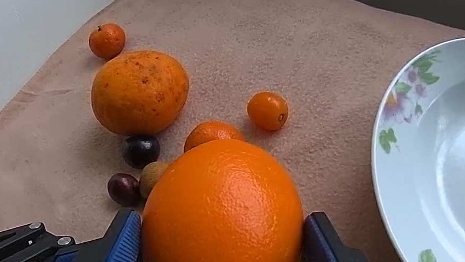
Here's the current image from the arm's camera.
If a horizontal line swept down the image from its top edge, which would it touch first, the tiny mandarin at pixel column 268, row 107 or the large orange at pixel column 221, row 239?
the tiny mandarin
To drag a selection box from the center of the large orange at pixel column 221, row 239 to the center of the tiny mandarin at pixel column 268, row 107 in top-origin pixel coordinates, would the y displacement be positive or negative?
negative
